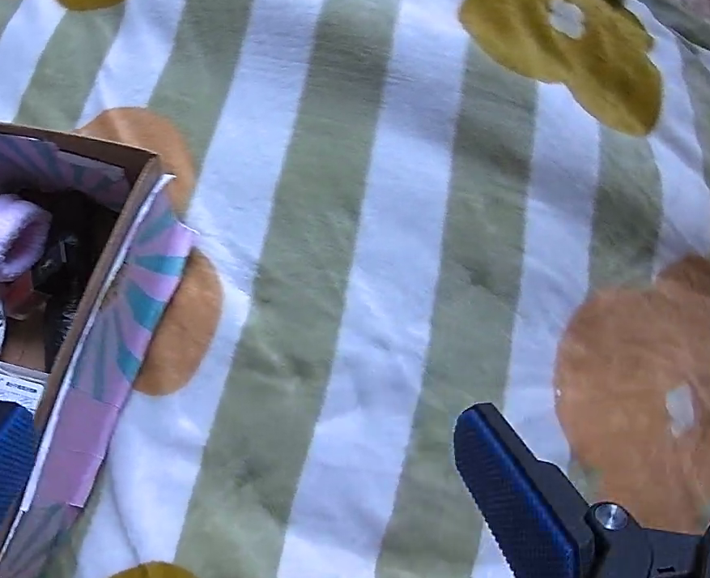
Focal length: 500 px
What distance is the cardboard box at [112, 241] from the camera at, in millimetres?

258 millimetres.

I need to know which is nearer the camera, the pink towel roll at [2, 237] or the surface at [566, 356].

The pink towel roll at [2, 237].

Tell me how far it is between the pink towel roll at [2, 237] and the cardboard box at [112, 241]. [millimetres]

114 millimetres.

